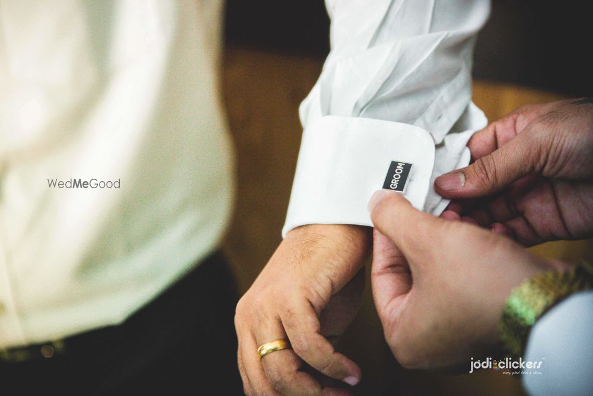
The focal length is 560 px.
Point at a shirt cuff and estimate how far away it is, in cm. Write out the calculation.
Pixel: (357, 169)
Opposite edges: (290, 194), (434, 142)
Size in the image = √((434 − 290)² + (194 − 142)²) = 153 px
Physical size ≈ 10.5 cm
Depth = focal length × physical size / size in the image = 560 × 10.5 / 153 = 38.4 cm
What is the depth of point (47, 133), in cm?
36.3
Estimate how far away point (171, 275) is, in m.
0.42
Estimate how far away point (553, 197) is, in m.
0.40
